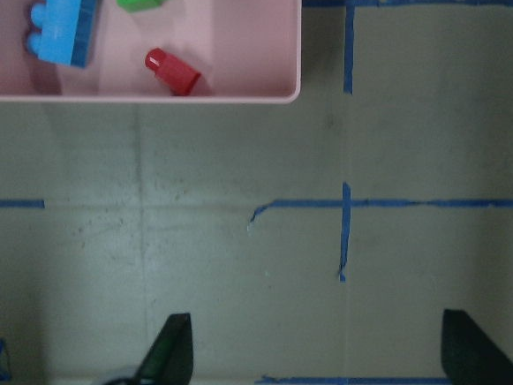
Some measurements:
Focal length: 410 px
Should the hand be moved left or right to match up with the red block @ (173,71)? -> left
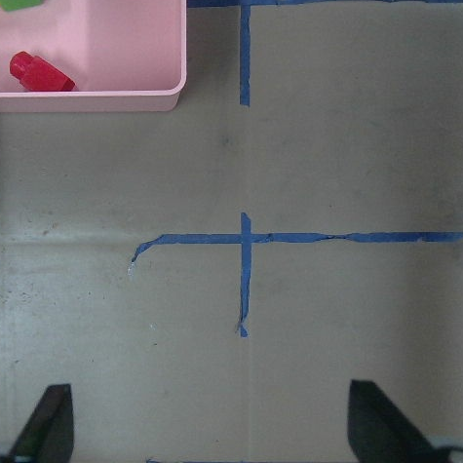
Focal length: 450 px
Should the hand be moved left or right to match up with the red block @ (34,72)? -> left
